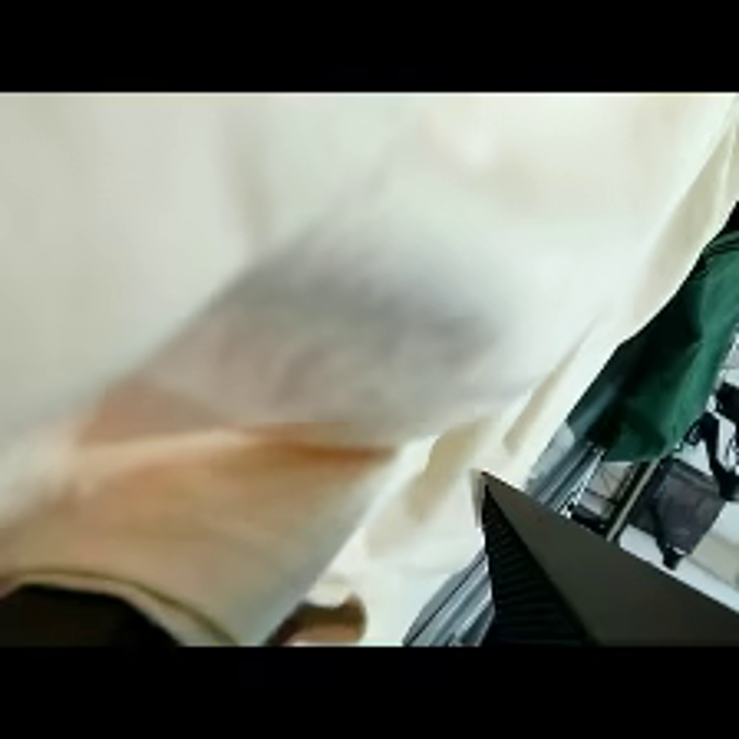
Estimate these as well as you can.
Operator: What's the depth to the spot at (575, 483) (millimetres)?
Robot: 690 millimetres
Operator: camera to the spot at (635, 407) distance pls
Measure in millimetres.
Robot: 739 millimetres
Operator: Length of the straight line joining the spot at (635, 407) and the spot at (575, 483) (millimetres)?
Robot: 107 millimetres
